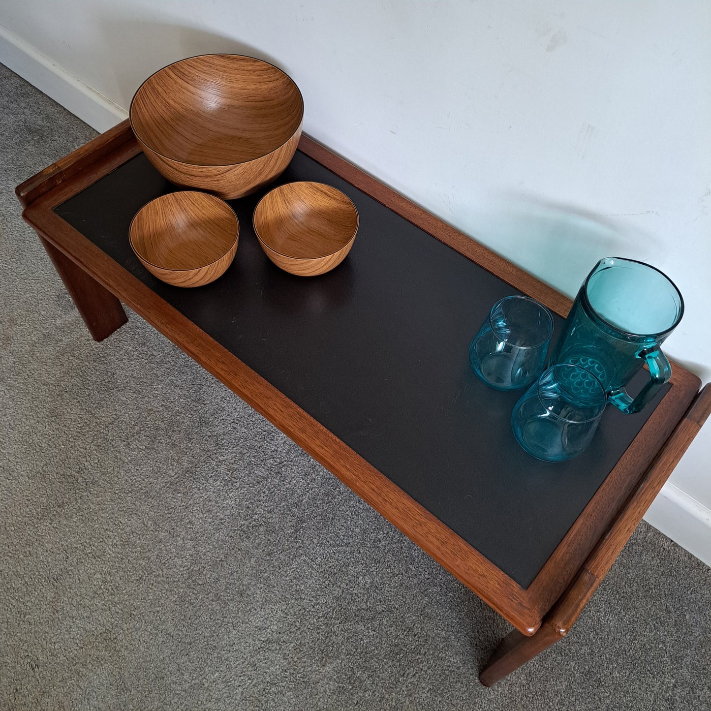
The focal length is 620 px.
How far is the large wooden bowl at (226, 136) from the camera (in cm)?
104.0
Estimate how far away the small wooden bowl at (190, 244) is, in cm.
98.7
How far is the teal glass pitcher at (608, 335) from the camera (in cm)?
80.0
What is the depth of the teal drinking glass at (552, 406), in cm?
80.9
